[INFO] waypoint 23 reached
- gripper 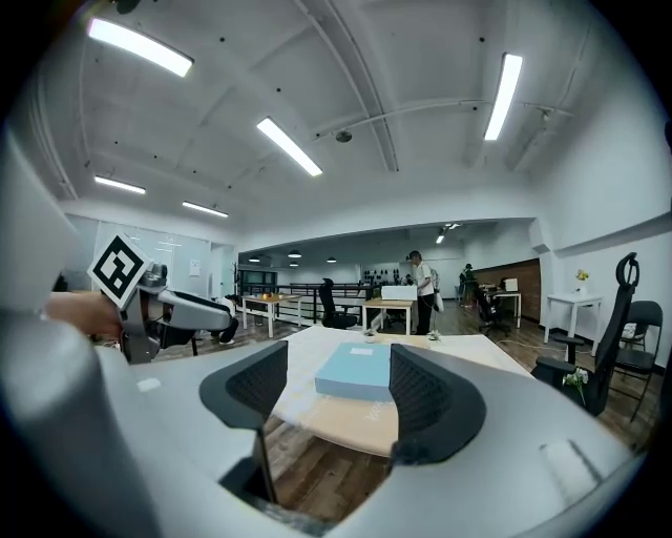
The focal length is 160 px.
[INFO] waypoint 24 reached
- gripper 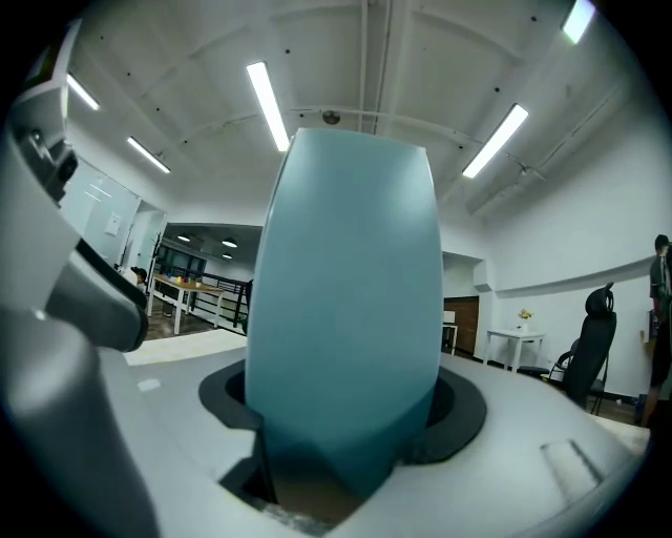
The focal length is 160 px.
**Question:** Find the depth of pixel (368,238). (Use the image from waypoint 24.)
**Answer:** 0.2 feet

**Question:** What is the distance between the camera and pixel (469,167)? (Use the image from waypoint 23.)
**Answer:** 7.2 feet

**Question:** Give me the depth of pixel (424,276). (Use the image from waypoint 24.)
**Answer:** 0.2 feet

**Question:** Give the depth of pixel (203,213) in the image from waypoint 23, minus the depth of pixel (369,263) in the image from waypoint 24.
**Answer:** 12.4 feet

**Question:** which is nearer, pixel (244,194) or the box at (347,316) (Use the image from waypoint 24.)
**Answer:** the box at (347,316)

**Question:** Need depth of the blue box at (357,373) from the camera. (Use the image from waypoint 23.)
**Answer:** 1.5 feet

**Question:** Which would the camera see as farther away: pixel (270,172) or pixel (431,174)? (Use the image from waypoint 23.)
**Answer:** pixel (270,172)

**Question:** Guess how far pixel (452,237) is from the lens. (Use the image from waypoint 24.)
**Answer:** 8.6 feet

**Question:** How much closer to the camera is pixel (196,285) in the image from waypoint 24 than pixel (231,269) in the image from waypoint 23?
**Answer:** 9.1 feet

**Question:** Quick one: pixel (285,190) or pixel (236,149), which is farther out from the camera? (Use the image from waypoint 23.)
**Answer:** pixel (285,190)

